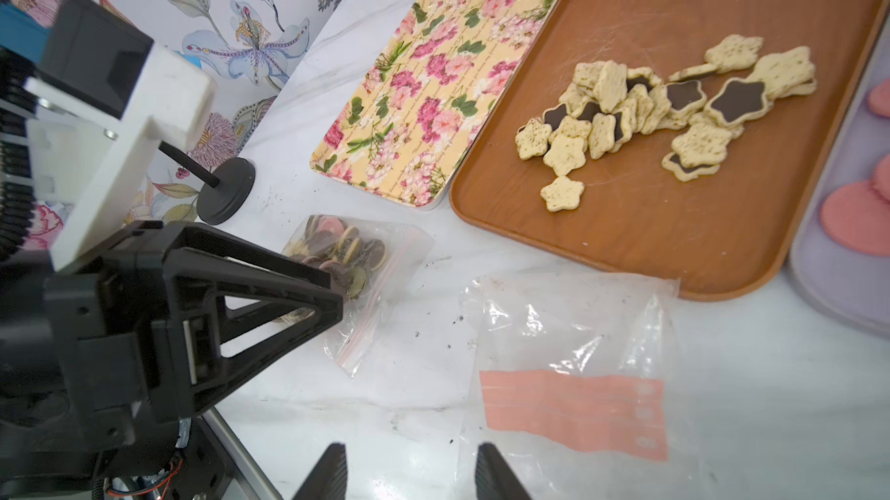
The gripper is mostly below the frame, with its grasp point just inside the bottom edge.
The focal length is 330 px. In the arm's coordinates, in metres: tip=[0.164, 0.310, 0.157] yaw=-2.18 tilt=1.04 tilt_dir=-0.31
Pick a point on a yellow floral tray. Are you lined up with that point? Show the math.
Yellow floral tray: pixel (400, 137)
Spot straight below the gripper: (514, 470)
Offset right in the image ~ -0.083 m
Offset up in the image ~ 0.321 m
Image right, in the arm's axes = (cos(yaw), sin(yaw)) = (cos(-2.18), sin(-2.18)) = (-0.572, -0.820)
Image up, in the arm's axes = (-sin(yaw), cos(yaw)) = (0.820, -0.572)
Move = offset right * image right + offset up * image up = -0.083 * (-0.572, -0.820) + 0.321 * (0.820, -0.572) = (0.311, -0.116) m
Target = tip + move = (0.164, 0.310) + (0.311, -0.116) = (0.475, 0.194) m
Length of the move = sqrt(0.311**2 + (-0.116)**2) = 0.332 m
Lined up (within 0.02 m)? 0.332 >= 0.02, so no
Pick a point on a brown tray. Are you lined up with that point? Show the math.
Brown tray: pixel (709, 230)
Spot straight below the gripper: (514, 470)
Offset right in the image ~ 0.142 m
Offset up in the image ~ 0.127 m
Image right, in the arm's axes = (cos(yaw), sin(yaw)) = (cos(-2.18), sin(-2.18)) = (-0.572, -0.820)
Image up, in the arm's axes = (-sin(yaw), cos(yaw)) = (0.820, -0.572)
Move = offset right * image right + offset up * image up = 0.142 * (-0.572, -0.820) + 0.127 * (0.820, -0.572) = (0.023, -0.189) m
Target = tip + move = (0.164, 0.310) + (0.023, -0.189) = (0.187, 0.121) m
Length of the move = sqrt(0.023**2 + (-0.189)**2) = 0.190 m
Lined up (within 0.02 m)? 0.190 >= 0.02, so no
